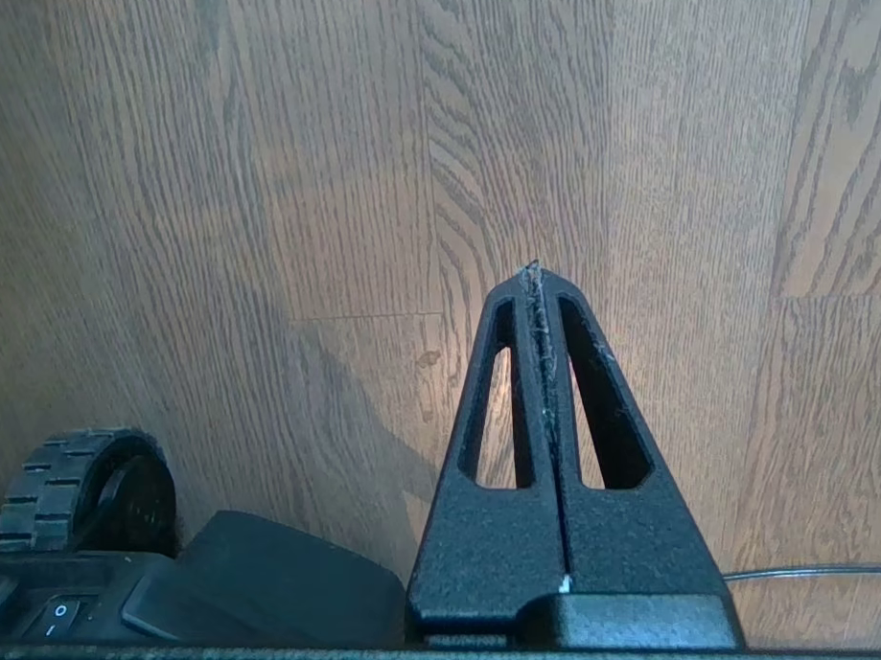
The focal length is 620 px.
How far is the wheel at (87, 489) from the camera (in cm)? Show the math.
Real span ≈ 12.1 cm
Opposite edges: (9, 489), (174, 491)
Apparent span = √((174 − 9)² + (491 − 489)²) = 165 px
Depth = focal length × real span / apparent span = 620 × 12.1 / 165 = 45.5 cm
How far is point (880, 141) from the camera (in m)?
0.42
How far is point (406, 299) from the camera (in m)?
0.47
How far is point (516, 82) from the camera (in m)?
0.41
